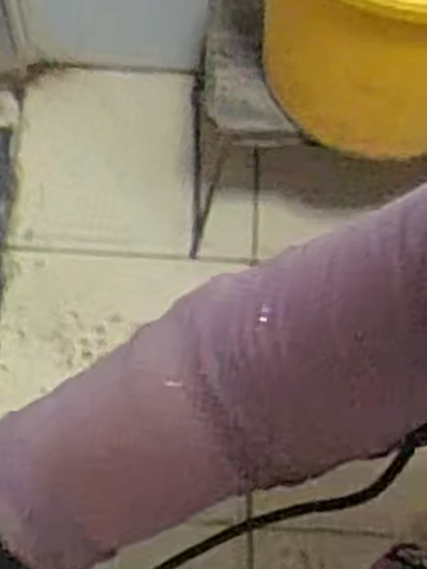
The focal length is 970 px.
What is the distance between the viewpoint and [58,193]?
1.16 meters

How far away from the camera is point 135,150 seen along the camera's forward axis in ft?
3.96

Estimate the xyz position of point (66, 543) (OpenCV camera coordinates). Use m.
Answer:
(-0.064, 0.111, 0.428)

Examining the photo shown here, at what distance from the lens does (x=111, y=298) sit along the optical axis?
3.571 ft

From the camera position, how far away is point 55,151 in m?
1.18

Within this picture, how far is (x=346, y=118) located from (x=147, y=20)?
0.39 metres

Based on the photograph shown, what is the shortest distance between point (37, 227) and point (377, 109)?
1.501 ft

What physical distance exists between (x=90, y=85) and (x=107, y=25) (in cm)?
9.4

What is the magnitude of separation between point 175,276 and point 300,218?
159 mm

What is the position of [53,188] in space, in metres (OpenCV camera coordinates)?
(-0.194, -0.118, 1.158)

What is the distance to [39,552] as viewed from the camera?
42.6 centimetres

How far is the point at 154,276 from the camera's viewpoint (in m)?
1.10

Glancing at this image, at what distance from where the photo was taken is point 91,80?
47.98 inches

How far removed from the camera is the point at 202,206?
108.4 cm

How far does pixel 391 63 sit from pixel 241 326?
1.587 ft

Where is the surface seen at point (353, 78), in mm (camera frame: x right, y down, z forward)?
(121, -179, 831)

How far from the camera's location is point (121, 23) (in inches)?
45.40
